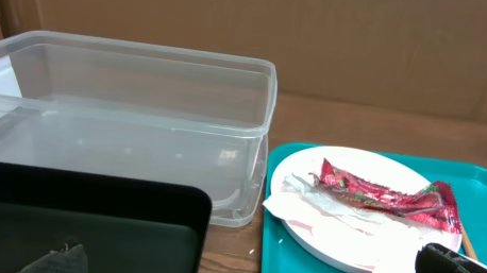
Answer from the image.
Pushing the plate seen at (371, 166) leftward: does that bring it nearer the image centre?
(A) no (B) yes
B
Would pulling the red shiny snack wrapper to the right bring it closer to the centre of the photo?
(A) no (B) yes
A
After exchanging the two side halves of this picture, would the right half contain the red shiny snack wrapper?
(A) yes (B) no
B
